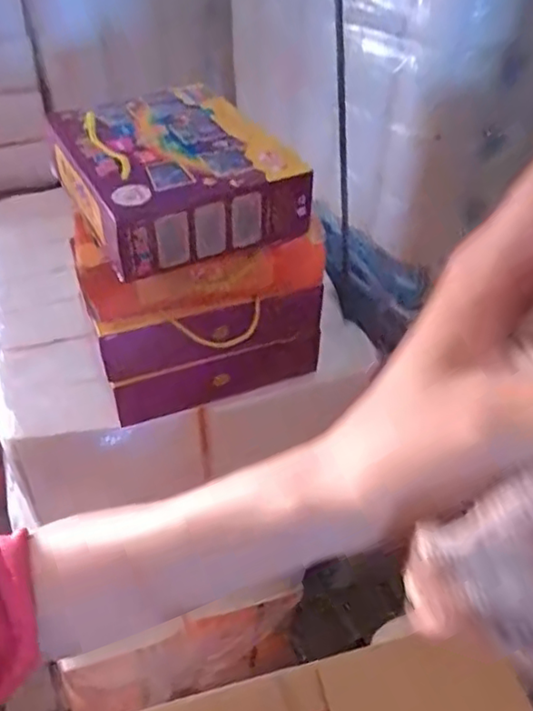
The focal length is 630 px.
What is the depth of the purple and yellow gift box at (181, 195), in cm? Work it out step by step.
Opposite edges: (77, 208), (295, 151)
Real size ≈ 23.3 cm
Apparent size = √((295 − 77)² + (208 − 151)²) = 225 px
Distance = focal length × real size ÷ apparent size = 630 × 23.3 ÷ 225 = 65.2 cm
